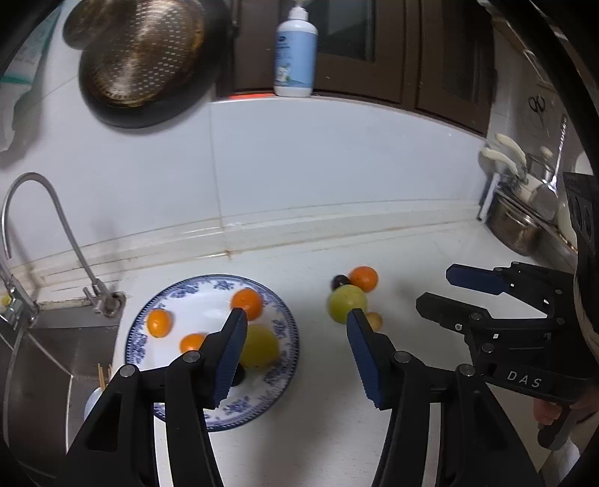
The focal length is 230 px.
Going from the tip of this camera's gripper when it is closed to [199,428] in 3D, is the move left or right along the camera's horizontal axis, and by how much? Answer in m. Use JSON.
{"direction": "left", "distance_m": 0.026}

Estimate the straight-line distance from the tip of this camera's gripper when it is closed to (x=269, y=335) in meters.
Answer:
0.107

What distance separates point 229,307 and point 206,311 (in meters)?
0.033

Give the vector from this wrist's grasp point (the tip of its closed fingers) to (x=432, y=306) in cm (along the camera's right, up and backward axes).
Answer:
(8.7, 0.1, 0.4)

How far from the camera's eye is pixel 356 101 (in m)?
0.325

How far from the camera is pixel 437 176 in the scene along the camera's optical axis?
435 millimetres

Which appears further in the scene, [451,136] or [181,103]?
[451,136]

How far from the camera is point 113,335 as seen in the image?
0.251 m

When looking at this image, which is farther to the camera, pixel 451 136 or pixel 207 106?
pixel 451 136

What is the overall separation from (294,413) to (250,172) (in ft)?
1.057

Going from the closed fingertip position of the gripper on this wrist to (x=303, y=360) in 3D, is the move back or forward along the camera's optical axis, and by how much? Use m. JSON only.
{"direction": "forward", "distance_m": 0.111}

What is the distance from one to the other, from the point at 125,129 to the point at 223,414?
377mm

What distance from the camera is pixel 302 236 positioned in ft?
1.356

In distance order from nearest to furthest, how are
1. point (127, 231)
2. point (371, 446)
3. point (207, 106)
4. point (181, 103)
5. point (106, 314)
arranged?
point (371, 446), point (181, 103), point (207, 106), point (106, 314), point (127, 231)

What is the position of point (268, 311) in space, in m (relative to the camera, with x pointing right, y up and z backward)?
(-0.036, -0.072, -0.284)

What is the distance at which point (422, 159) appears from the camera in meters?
0.396

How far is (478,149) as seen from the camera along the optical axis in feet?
1.360

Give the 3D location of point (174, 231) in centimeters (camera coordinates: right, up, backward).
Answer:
(-20.5, 3.9, -34.6)

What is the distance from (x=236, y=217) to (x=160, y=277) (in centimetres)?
16.6

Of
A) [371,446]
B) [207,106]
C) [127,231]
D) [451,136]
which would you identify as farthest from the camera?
[451,136]

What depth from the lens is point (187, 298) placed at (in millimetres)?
295

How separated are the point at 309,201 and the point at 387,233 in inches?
7.39

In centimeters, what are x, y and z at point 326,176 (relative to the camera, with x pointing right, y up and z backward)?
(4.9, 13.1, -37.0)

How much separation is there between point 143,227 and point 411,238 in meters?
0.519

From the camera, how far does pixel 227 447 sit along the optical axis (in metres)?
0.155

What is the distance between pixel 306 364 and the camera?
0.778 feet

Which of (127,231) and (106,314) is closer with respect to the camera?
(106,314)
